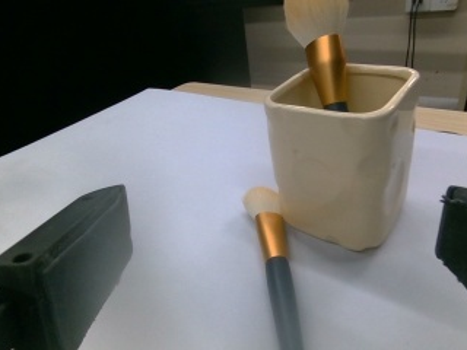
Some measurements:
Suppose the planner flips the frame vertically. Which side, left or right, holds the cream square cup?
right
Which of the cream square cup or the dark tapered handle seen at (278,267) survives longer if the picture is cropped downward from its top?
the dark tapered handle
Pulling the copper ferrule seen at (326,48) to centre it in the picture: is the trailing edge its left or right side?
right
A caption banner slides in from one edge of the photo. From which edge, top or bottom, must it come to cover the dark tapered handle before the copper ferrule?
bottom
